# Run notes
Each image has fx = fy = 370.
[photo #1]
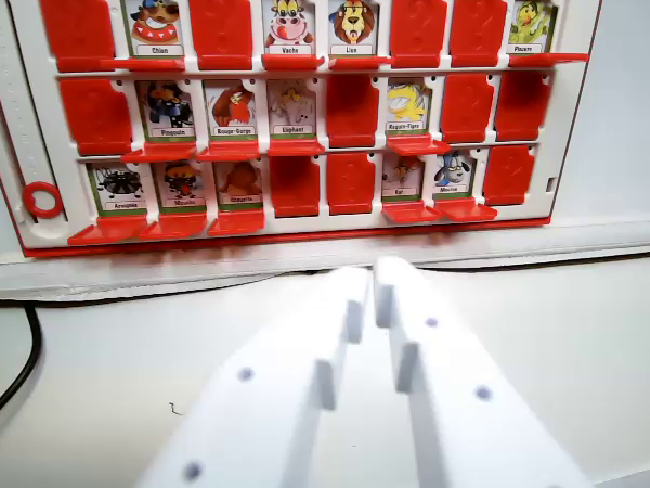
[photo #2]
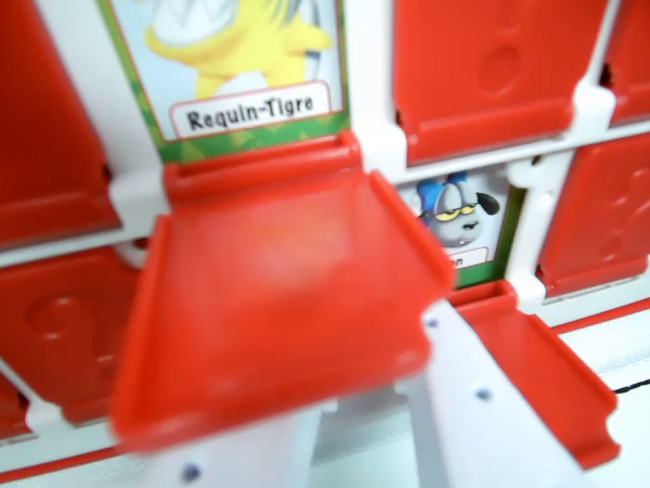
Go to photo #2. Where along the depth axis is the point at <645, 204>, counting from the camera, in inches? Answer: 2.9 inches
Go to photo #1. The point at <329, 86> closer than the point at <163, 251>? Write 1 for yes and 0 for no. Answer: 1
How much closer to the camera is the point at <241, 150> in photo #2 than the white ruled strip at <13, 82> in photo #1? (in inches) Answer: 5.0 inches
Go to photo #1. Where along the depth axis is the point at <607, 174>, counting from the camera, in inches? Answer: 9.5 inches
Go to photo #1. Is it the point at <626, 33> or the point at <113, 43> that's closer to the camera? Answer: the point at <113, 43>
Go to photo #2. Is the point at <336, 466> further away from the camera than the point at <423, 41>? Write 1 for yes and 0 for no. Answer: 1
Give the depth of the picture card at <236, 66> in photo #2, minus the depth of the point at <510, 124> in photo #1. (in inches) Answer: -6.6 inches
